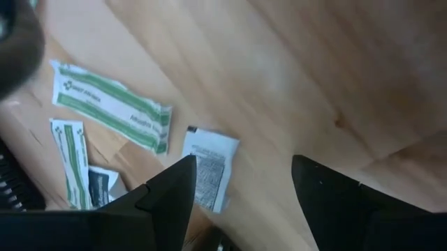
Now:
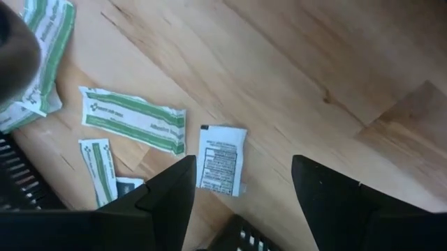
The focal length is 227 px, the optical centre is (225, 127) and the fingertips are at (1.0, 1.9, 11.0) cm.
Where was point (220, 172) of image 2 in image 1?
[203, 183]
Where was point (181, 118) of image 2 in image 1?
[165, 116]
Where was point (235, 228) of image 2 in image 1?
[213, 242]
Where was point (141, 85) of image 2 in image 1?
[124, 70]
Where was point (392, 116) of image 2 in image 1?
[411, 154]
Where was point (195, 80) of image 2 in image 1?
[188, 75]
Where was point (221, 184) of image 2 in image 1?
[202, 196]
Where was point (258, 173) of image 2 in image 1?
[244, 189]
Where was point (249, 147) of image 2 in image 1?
[239, 160]
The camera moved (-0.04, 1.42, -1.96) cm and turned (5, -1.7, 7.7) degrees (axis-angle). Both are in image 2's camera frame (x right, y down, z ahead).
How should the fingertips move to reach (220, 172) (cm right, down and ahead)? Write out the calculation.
Same point in image 1: (203, 183)
Lens distortion: small
Without the rotation = (203, 183) rotated by (-5, 1.7, -7.7) degrees = (219, 206)
Disparity in y = 206 − 172 = 34 px
Pixels from centre = 206 − 127 = 79 px
Depth = (focal length × move down − pixels from centre × move ahead) ÷ disparity = (227 × 1.42 − 79 × (-1.96)) ÷ 34 = (322.34 − (-154.84)) ÷ 34 = 477.18 ÷ 34 = 14.0 cm
Right of the camera = (x − centre x) × depth ÷ focal length = (220 − 225) × 14.0 ÷ 227 = -0.3 cm
Down from the camera = (y − centre y) × depth ÷ focal length = (172 − 127) × 14.0 ÷ 227 = 2.8 cm
From the fingertips = (right, down, depth) − fingertips = (-0.3, 2.8, 14.0) − (1.0, 1.9, 11.0) = (-1.3, 0.9, 3.0) cm
Is that point where the fingertips would close? no
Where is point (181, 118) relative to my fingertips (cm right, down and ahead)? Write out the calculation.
Same point in image 1: (165, 116)
Lens distortion: small
Without the rotation = (165, 116) rotated by (-5, 1.7, -7.7) degrees = (172, 143)
Disparity in y = 143 − 118 = 25 px
Pixels from centre = 143 − 127 = 16 px
Depth = (focal length × move down − pixels from centre × move ahead) ÷ disparity = (227 × 1.42 − 16 × (-1.96)) ÷ 25 = (322.34 − (-31.36)) ÷ 25 = 353.7 ÷ 25 = 14.1 cm
Right of the camera = (x − centre x) × depth ÷ focal length = (181 − 225) × 14.1 ÷ 227 = -2.7 cm
Down from the camera = (y − centre y) × depth ÷ focal length = (118 − 127) × 14.1 ÷ 227 = -0.6 cm
From the fingertips = (right, down, depth) − fingertips = (-2.7, -0.6, 14.1) − (1.0, 1.9, 11.0) = (-3.7, -2.5, 3.1) cm
Is that point where the fingertips would close? no
